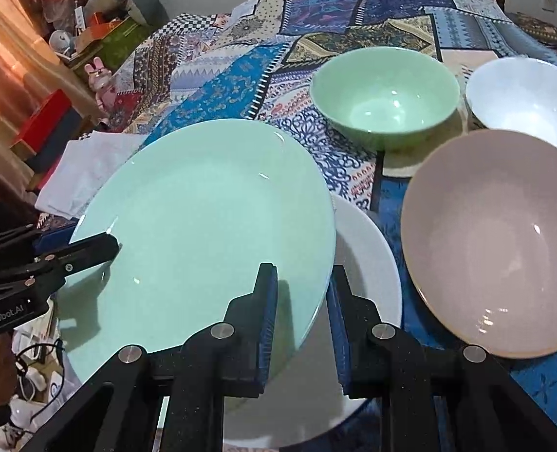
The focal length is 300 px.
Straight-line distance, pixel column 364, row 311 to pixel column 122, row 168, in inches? About 7.5 inches
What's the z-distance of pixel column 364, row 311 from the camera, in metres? About 0.090 metres
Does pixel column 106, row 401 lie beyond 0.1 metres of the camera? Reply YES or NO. NO
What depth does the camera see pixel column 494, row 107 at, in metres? About 0.229 metres
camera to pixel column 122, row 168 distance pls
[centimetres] About 19.8 centimetres
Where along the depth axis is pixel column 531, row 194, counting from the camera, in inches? About 6.4 inches
